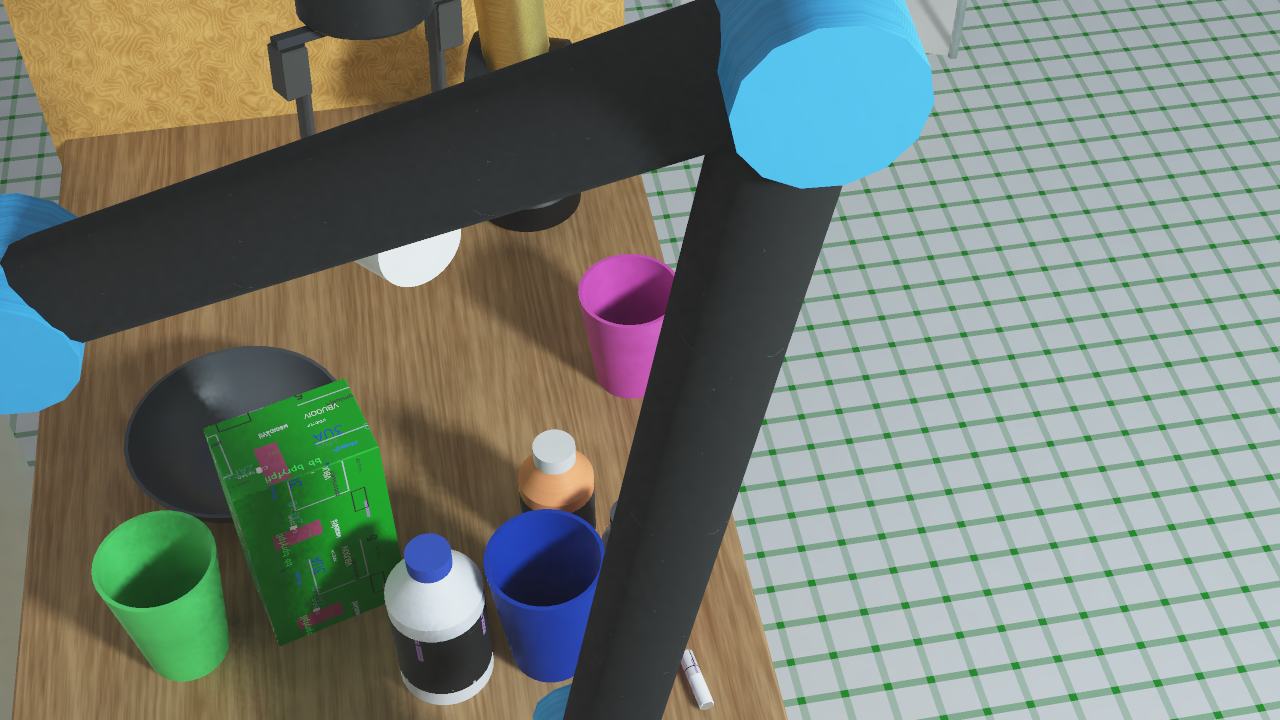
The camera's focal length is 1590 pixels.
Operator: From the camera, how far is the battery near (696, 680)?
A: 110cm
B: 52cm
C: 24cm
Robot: A
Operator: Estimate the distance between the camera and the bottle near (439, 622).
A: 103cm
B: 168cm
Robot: A
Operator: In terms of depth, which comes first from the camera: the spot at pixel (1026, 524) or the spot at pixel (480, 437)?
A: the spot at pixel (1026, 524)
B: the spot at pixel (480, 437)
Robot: B
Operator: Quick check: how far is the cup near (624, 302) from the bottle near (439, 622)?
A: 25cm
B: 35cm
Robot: B
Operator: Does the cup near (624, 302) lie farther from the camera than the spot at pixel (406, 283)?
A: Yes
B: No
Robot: A
